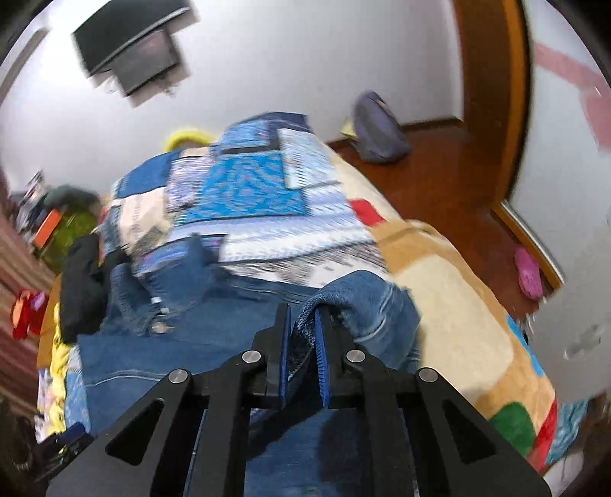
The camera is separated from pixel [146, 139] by 115.5 cm.
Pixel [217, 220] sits 41.5 cm from the camera.
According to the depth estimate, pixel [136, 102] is 95.6 cm from the camera.
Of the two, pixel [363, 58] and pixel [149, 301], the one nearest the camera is pixel [149, 301].
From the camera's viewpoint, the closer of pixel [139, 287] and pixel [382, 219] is pixel [139, 287].
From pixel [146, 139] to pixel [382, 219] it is 150.3 cm.
